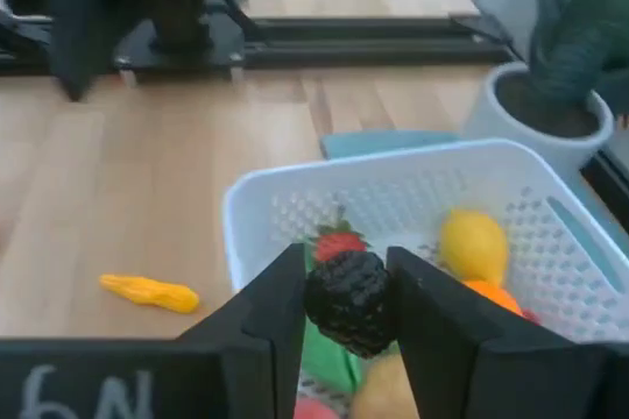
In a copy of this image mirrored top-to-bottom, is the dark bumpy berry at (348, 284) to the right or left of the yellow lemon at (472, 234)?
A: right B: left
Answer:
B
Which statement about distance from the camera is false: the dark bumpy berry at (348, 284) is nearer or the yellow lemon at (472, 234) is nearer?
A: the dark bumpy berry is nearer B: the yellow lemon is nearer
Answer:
B
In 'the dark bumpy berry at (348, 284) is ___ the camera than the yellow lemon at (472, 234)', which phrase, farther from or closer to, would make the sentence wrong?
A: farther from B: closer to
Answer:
A
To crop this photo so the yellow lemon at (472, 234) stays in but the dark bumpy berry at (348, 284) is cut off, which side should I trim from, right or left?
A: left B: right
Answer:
A
